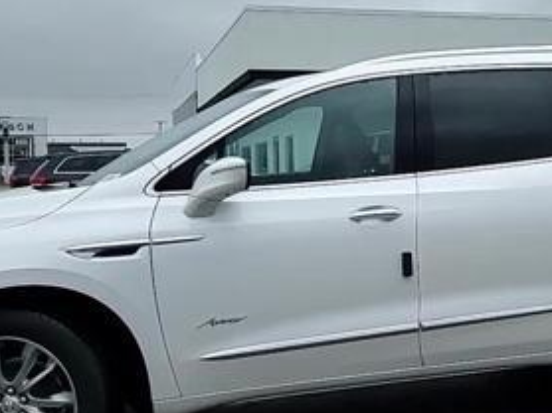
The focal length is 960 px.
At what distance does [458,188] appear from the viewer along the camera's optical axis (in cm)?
438

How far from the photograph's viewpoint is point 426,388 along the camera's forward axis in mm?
5767

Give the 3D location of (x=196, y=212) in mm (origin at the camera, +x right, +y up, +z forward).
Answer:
(-336, -26, 4139)

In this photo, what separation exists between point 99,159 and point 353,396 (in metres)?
22.8

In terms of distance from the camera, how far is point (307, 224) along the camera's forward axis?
13.8 ft

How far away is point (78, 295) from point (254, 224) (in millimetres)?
797

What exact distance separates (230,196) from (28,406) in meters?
1.20

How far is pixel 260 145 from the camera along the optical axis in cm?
444

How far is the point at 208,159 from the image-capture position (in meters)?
4.35

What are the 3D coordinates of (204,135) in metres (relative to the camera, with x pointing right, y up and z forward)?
(-0.32, 0.32, 4.40)

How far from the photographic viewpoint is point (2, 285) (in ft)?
13.0

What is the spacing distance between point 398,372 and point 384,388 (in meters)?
1.50

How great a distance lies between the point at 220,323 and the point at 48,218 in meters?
0.85

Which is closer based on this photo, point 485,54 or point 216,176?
point 216,176

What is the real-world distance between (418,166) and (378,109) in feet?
1.15

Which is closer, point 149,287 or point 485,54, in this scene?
point 149,287

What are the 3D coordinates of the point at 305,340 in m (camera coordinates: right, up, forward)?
(0.13, -0.59, 4.19)

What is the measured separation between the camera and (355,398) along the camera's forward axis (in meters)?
5.59

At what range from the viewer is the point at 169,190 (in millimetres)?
4243

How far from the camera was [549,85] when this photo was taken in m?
4.78
